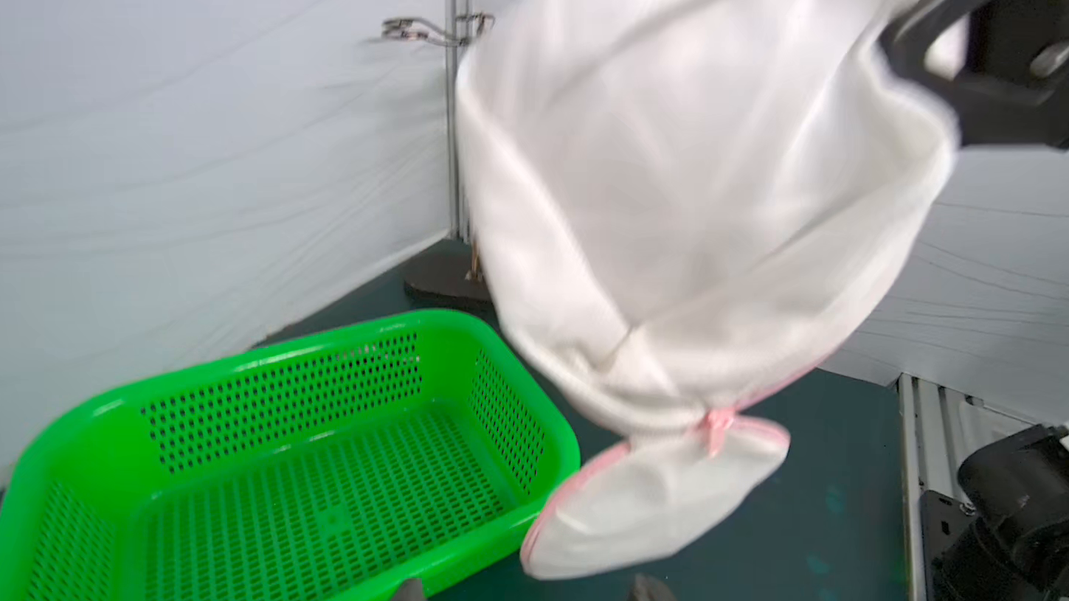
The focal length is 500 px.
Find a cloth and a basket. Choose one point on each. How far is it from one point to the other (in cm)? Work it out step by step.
Cloth: at (704, 159), depth ≈ 14.3 cm
Basket: at (223, 512), depth ≈ 42.5 cm
Gap in the image plane ≈ 36.9 cm
Depth gap = 42.5 − 14.3 = 28.2 cm
Straight-line distance = √(gap in the image plane² + depth gap²) = √(36.9² + 28.2²) = 46.4 cm
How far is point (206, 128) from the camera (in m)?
0.512
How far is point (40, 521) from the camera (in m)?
0.322
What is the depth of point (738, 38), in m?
0.133
